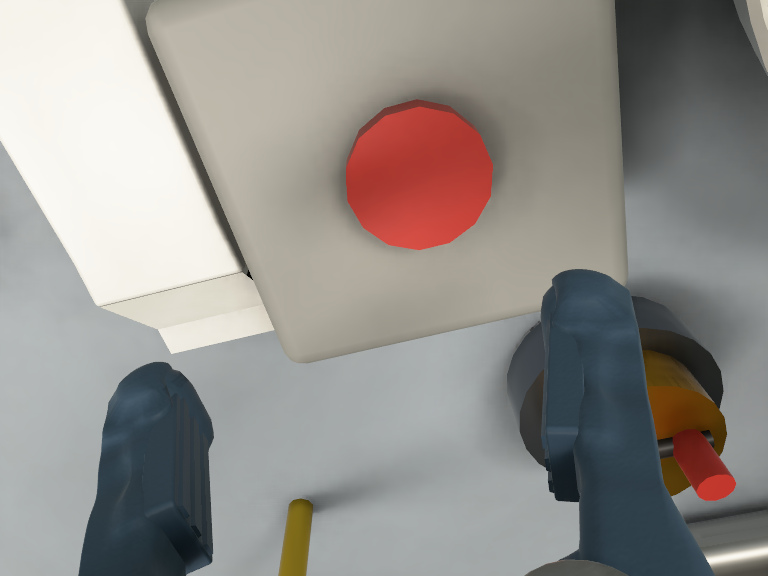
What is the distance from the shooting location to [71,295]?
28.2 centimetres

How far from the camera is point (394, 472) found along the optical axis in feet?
1.142

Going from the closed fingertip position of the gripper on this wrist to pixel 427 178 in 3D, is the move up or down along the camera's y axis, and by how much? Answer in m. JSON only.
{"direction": "up", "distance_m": 0.047}

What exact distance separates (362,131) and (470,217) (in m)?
0.041

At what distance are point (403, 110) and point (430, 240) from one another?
0.133ft

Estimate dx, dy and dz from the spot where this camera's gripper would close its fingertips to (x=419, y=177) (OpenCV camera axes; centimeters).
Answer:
(1.4, -4.7, 4.6)

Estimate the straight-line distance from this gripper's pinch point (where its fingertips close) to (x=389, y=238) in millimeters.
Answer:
63

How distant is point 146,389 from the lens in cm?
11.1

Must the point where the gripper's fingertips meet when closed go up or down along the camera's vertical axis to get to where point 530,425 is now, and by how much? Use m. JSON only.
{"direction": "down", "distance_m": 0.054}

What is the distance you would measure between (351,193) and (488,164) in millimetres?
41

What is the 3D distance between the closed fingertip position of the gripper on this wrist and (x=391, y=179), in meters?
0.066

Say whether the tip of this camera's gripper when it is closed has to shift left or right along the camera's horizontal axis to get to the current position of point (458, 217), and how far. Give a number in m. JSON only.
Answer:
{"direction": "right", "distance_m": 0.026}

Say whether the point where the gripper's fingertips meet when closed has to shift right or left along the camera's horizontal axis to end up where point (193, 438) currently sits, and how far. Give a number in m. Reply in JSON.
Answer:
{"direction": "left", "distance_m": 0.034}

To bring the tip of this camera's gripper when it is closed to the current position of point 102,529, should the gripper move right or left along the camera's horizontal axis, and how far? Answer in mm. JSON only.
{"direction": "left", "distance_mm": 40}

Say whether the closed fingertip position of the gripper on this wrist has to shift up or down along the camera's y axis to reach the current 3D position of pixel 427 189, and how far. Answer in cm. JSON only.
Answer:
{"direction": "up", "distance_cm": 4.4}

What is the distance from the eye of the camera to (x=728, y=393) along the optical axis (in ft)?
1.058

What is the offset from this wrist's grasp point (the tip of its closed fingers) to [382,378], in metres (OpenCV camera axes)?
(0.003, 0.035, 0.190)

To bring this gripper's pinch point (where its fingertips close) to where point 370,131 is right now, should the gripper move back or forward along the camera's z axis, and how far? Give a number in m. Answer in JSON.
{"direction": "forward", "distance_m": 0.039}

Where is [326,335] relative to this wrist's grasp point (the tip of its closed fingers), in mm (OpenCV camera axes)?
(-17, 2, 85)

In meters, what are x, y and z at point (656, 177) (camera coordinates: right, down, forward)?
(0.123, -0.050, 0.258)
